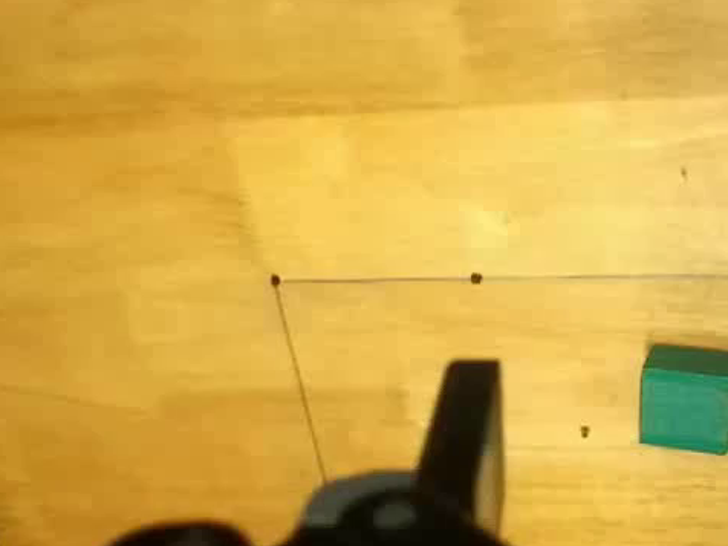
Operator: how far is the wooden table seen at (87, 179) from point (367, 32) in real life
(in metres)
Robot: approx. 0.184 m
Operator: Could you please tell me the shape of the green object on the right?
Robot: Block-like, with flat sides
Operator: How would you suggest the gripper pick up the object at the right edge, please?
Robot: Grip it gently by opposite sides
Operator: Point (711, 399): less than 0.2 m from camera? (Y/N)
Robot: N
Operator: Report the depth value at the wooden table seen at (87, 179). (in metres)
Robot: approx. 0.637 m
Operator: How far is point (433, 199) from me, looking through this camera? (in metres)
Robot: approx. 0.550 m
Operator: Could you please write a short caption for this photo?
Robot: Robot gripper above a marked wooden surface
